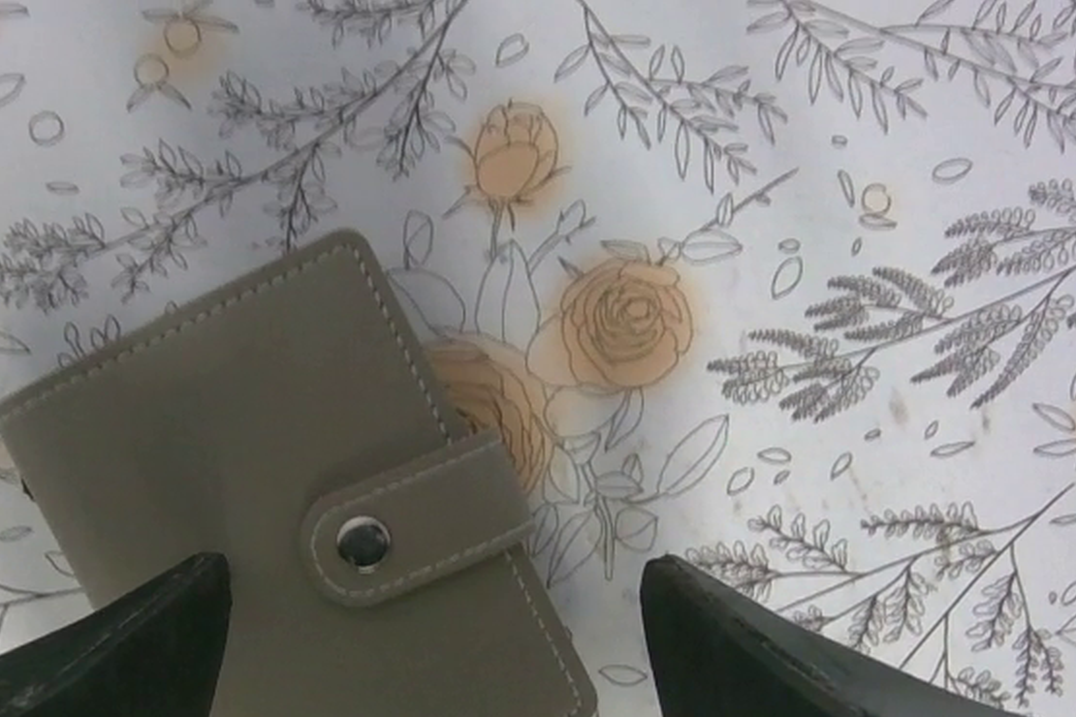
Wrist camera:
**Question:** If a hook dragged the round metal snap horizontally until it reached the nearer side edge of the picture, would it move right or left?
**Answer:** left

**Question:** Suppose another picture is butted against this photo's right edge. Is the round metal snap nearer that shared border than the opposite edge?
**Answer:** no

